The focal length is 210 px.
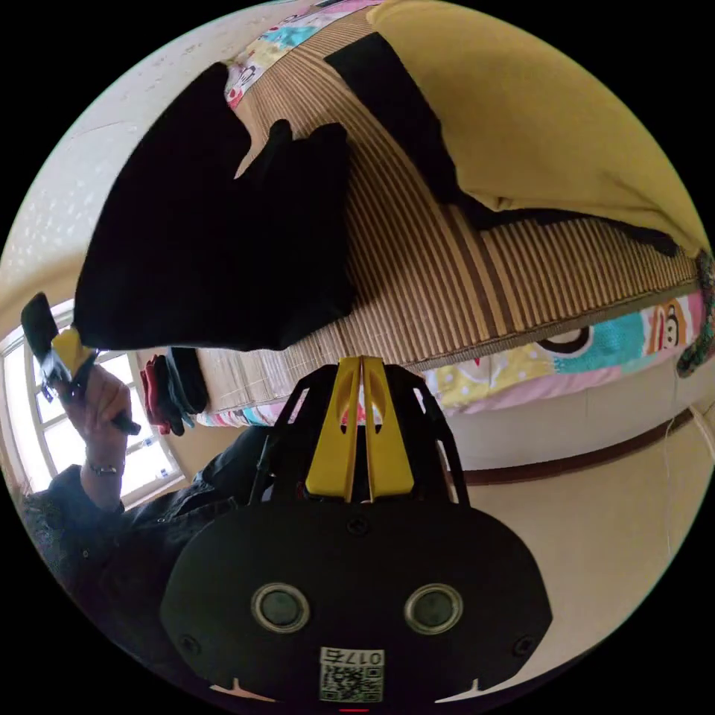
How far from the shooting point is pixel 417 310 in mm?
153

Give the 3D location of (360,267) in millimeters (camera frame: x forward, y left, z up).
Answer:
(170, -4, 86)

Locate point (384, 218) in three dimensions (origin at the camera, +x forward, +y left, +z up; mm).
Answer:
(145, -23, 120)

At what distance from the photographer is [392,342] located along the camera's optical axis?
0.570 feet

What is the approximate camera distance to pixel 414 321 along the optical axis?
0.157m

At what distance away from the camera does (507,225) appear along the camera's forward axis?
0.334 feet

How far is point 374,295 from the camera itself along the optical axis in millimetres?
170

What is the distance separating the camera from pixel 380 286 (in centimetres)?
16.5

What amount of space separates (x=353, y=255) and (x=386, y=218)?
0.044 metres

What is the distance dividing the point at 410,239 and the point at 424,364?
3.94 inches

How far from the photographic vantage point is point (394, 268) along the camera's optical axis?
0.154m

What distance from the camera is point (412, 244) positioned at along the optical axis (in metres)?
0.140

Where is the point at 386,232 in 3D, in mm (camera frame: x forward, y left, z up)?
(149, -24, 108)

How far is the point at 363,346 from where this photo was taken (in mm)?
191
